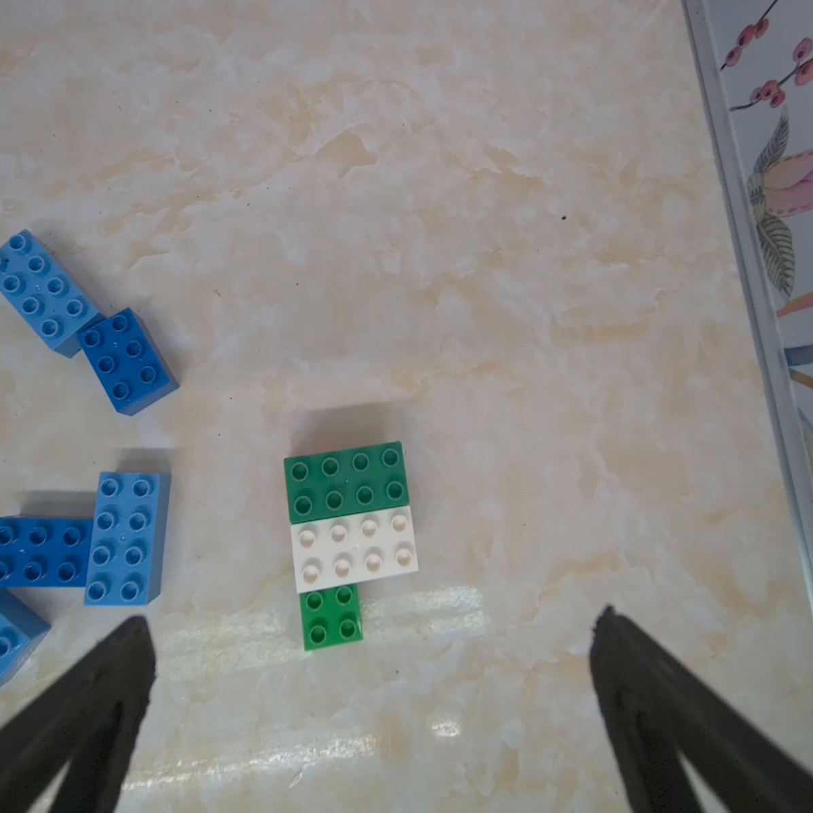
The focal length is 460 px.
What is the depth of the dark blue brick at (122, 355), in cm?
25.2
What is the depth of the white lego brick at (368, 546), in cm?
24.1
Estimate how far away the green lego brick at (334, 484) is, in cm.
24.6
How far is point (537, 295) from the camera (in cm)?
32.1
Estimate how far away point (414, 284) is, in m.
0.31
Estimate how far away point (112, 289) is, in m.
0.28
